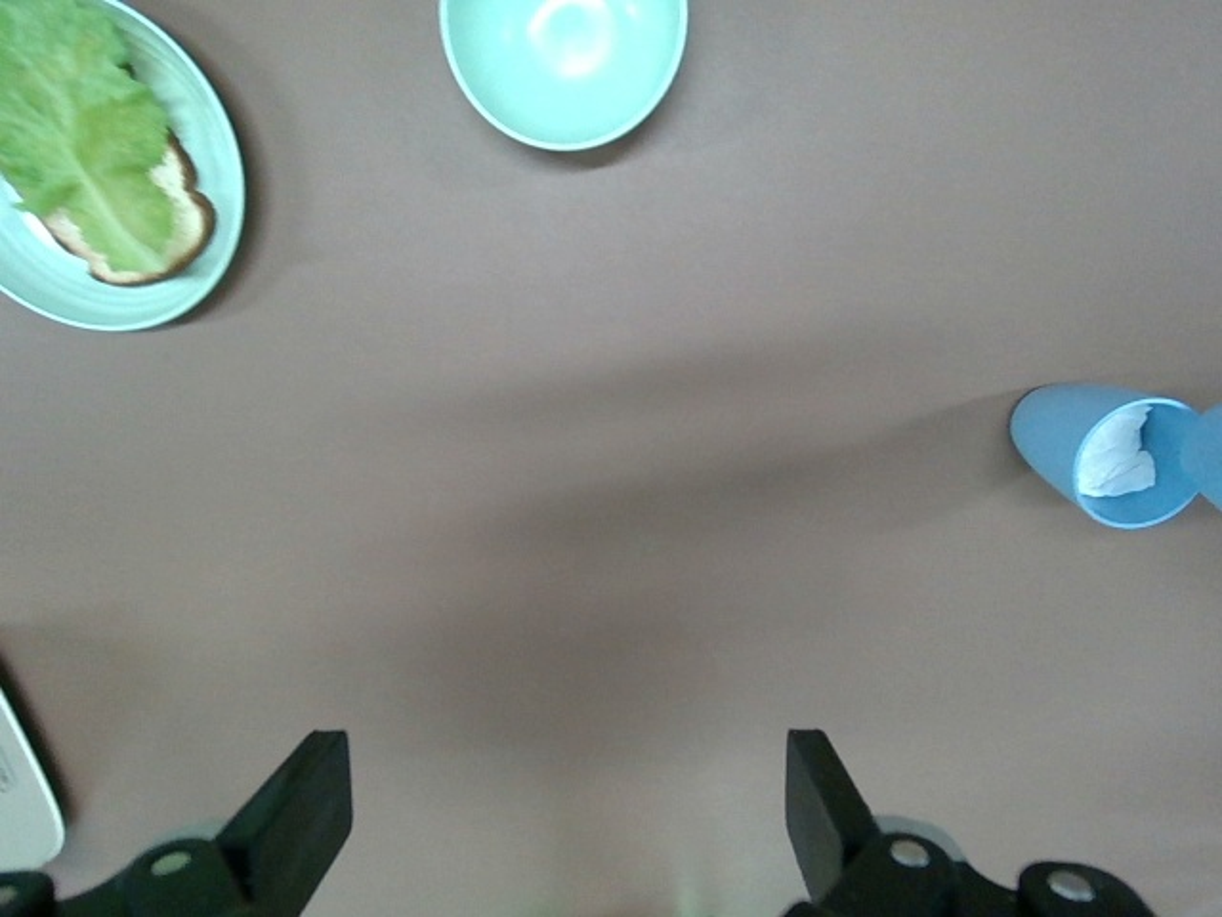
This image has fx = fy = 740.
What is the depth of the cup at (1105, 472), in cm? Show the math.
Actual size ≈ 8.7 cm
Edge pixels: (1105, 384), (1105, 524)
Size in pixels = 524 − 384 = 140 px
Distance from the camera = focal length × actual size / size in pixels = 740 × 8.7 / 140 = 46.0 cm
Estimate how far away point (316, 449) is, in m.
0.53
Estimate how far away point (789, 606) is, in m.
0.57
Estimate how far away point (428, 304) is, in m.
0.50
